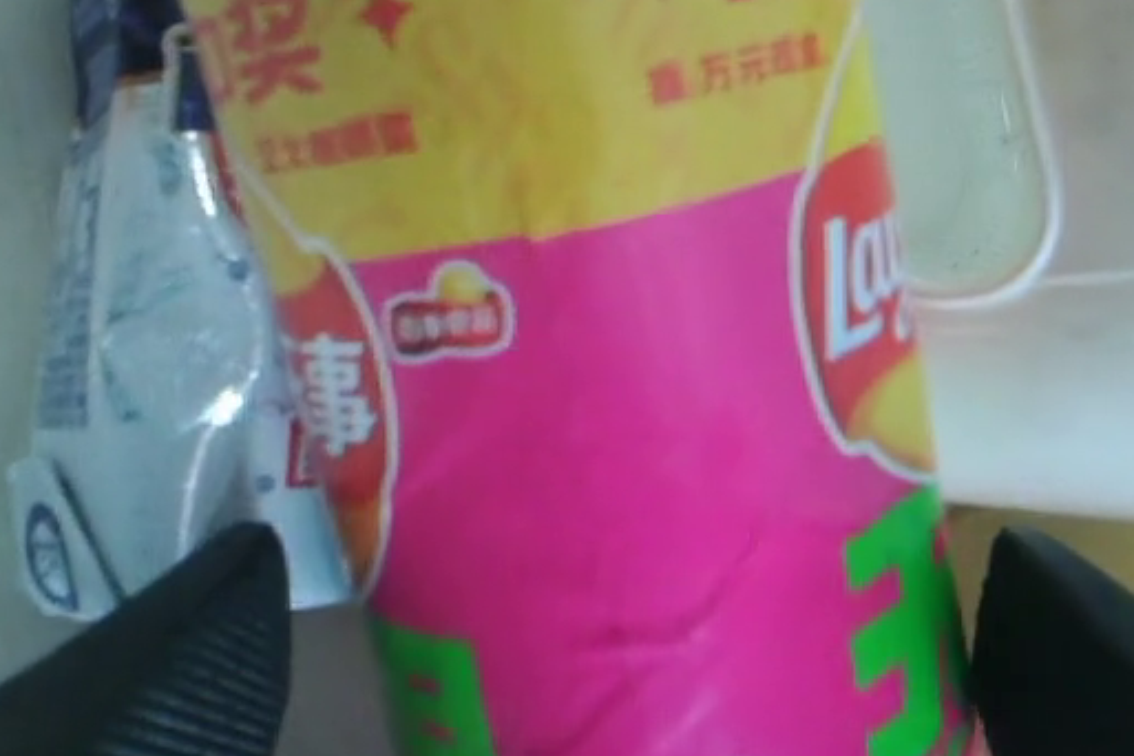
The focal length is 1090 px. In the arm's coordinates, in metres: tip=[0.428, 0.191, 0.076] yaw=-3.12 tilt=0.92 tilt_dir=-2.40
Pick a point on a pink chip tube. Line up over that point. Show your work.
Pink chip tube: pixel (613, 487)
Where the gripper would land: (647, 599)
Error right in the picture ~ -0.024 m
Error up in the picture ~ 0.011 m
Picture right, in the arm's axes = (cos(yaw), sin(yaw)) = (cos(-3.12), sin(-3.12)) = (-1.000, -0.022)
Picture up, in the arm's axes = (-sin(yaw), cos(yaw)) = (0.022, -1.000)
Move = error right * picture right + error up * picture up = -0.024 * (-1.000, -0.022) + 0.011 * (0.022, -1.000) = (0.024, -0.010) m
Goal = tip + move = (0.428, 0.191) + (0.024, -0.010) = (0.452, 0.181) m
Length of the move = sqrt(0.024**2 + (-0.010)**2) = 0.026 m
Lined up before moving (within 0.02 m)? 0.026 >= 0.02, so no
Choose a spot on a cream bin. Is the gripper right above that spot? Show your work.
Cream bin: pixel (1121, 270)
Where the gripper would land: (647, 599)
Error right in the picture ~ 0.030 m
Error up in the picture ~ 0.036 m
Picture right, in the arm's axes = (cos(yaw), sin(yaw)) = (cos(-3.12), sin(-3.12)) = (-1.000, -0.022)
Picture up, in the arm's axes = (-sin(yaw), cos(yaw)) = (0.022, -1.000)
Move = error right * picture right + error up * picture up = 0.030 * (-1.000, -0.022) + 0.036 * (0.022, -1.000) = (-0.029, -0.037) m
Goal = tip + move = (0.428, 0.191) + (-0.029, -0.037) = (0.399, 0.154) m
Length of the move = sqrt((-0.029)**2 + (-0.037)**2) = 0.047 m
Lined up (within 0.02 m)? 0.047 >= 0.02, so no
